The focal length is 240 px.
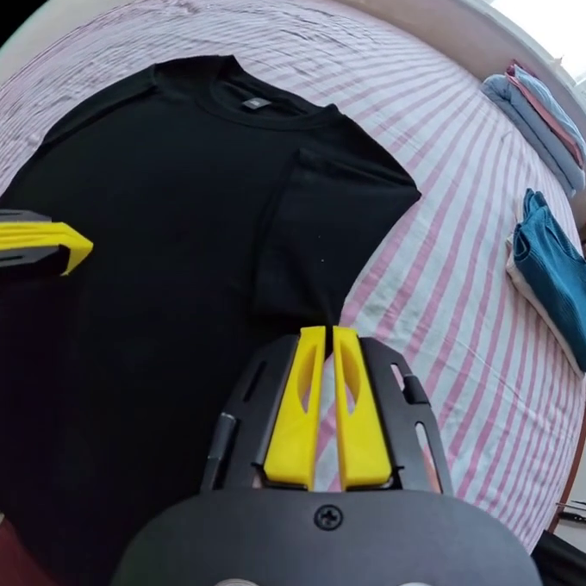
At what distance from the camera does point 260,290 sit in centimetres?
24.5

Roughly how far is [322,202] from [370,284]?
12.3 cm

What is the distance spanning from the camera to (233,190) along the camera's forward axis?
11.37 inches

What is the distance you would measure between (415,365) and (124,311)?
0.34 meters

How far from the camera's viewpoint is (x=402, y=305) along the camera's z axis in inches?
11.04

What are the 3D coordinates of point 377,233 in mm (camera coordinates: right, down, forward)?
(111, -81, 306)

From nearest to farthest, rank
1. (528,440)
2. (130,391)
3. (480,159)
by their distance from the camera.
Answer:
(130,391)
(528,440)
(480,159)

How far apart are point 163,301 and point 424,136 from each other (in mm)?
584

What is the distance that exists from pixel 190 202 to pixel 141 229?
0.07 meters

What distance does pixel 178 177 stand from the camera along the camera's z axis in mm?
283

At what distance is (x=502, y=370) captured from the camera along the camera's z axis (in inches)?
10.79

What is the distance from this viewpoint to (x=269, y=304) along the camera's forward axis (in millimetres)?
240

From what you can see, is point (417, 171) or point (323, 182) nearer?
point (323, 182)

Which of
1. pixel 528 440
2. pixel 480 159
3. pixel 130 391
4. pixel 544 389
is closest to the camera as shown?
pixel 130 391

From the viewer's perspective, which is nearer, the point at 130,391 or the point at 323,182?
the point at 130,391

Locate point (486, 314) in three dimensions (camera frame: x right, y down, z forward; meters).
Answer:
(0.309, 0.025, 0.305)

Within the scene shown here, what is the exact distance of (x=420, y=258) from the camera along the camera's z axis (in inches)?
12.21

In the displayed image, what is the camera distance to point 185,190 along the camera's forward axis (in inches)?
10.96

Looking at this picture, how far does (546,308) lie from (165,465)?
66.1 cm

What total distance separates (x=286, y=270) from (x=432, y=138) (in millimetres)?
497

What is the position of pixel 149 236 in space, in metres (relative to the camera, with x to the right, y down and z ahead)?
(-0.165, -0.068, 0.253)

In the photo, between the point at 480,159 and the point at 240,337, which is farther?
the point at 480,159

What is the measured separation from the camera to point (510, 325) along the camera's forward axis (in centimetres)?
31.0
